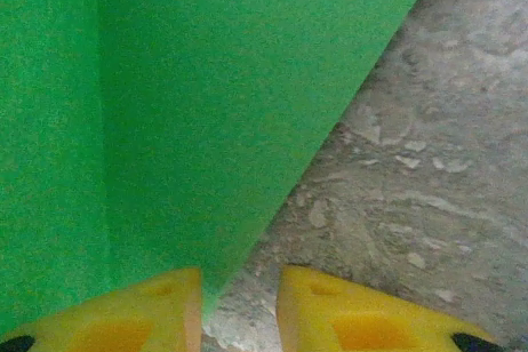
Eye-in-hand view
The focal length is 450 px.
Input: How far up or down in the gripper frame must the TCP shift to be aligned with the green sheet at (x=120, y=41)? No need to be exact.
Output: 5cm up
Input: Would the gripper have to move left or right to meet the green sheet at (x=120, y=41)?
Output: left
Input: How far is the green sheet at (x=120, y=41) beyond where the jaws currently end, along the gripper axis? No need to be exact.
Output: roughly 1cm
